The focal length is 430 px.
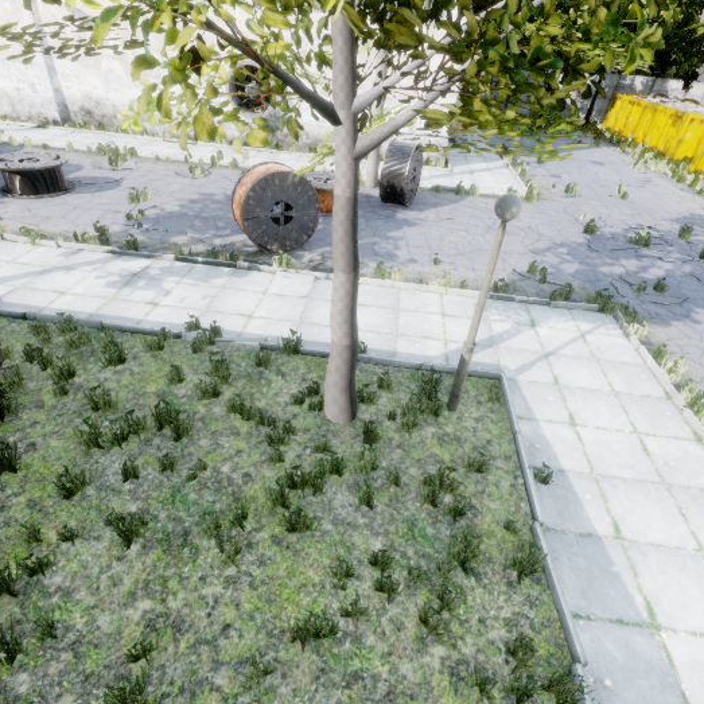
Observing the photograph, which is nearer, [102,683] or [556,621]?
[102,683]

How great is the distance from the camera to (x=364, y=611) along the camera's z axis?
4383 millimetres

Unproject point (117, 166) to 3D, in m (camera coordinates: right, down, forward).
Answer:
(-8.97, -7.13, 16.63)

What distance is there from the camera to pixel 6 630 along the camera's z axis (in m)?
4.20

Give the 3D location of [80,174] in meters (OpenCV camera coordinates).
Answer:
(-9.80, -6.42, 15.67)

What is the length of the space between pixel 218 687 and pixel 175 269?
863 centimetres

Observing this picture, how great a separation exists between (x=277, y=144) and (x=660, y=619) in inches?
834

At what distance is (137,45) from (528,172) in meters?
20.6

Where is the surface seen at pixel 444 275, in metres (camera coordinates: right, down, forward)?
(2.41, -1.99, 11.09)

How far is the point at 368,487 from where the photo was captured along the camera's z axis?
5.30 metres

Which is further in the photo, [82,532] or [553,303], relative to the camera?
[553,303]

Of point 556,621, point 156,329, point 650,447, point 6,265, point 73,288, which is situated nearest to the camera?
point 556,621

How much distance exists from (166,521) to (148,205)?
1143cm

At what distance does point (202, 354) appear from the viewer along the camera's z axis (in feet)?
25.6

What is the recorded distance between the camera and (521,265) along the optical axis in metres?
11.9

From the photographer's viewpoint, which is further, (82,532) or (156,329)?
(156,329)

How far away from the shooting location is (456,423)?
682cm

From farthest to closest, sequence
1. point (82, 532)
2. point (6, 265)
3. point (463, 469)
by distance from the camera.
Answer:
point (6, 265) > point (463, 469) > point (82, 532)

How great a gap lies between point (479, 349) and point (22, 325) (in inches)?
343

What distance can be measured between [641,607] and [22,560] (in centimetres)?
678

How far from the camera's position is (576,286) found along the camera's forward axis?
1112 cm

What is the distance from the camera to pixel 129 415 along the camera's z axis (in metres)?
6.51

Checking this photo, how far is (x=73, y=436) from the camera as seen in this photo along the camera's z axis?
20.1 feet
